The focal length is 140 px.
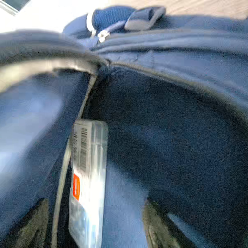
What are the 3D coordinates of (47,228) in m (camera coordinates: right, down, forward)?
(-0.059, 0.076, 0.099)

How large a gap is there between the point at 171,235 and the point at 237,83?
0.068 meters

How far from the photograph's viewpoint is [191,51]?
0.076m

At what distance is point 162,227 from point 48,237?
9.2 cm

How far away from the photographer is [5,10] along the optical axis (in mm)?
447

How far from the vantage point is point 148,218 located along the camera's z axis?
0.090 meters

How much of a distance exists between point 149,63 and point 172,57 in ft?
0.039

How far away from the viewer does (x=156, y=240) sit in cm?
8.0

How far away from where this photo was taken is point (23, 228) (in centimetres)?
5.9

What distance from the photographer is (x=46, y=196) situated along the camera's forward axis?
90mm

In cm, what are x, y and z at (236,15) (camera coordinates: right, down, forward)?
(12.0, -11.1, 17.9)

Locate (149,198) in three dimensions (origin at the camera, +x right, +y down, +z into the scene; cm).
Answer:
(1.6, 4.8, 10.2)

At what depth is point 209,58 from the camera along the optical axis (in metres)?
0.072

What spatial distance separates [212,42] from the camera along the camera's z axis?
72mm

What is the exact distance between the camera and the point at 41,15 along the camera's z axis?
38.4cm

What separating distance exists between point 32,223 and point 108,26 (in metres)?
0.141
